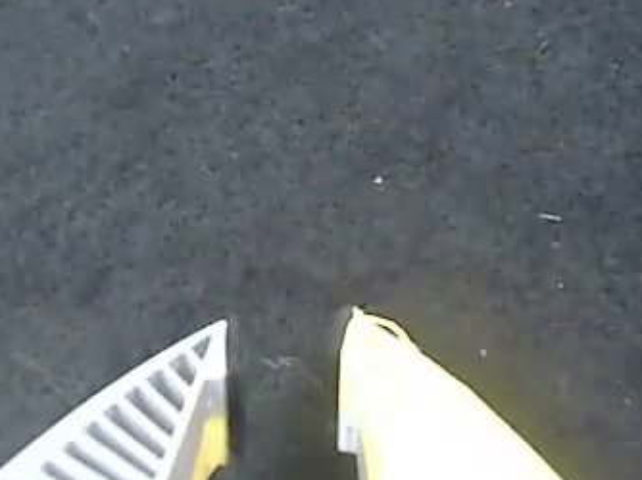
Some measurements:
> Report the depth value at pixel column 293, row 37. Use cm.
14 cm
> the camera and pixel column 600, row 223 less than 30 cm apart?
yep
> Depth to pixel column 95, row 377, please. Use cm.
13 cm
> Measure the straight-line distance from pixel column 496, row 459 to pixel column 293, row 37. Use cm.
7 cm
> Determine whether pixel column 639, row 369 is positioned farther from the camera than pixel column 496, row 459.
yep
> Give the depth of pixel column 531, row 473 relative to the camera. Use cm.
10 cm
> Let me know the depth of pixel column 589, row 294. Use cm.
13 cm
